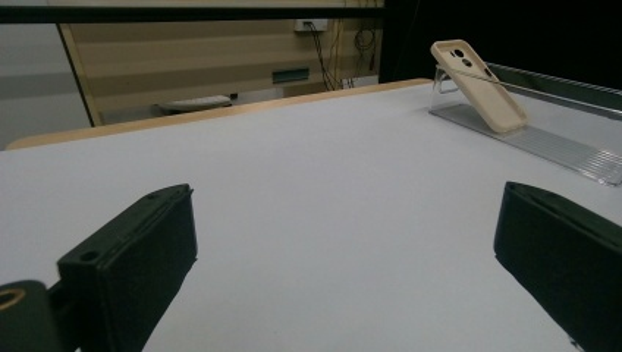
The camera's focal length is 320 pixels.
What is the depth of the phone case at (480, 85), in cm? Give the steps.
Physical size ≈ 17.2 cm
Opposite edges: (443, 41), (515, 128)
Size in the image = √((515 - 443)² + (128 - 41)²) = 113 px
Depth = focal length · physical size / size in the image = 320 · 17.2 / 113 = 48.7 cm
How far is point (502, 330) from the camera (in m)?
0.18
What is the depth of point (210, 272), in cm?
21.4
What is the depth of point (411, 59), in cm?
152.5
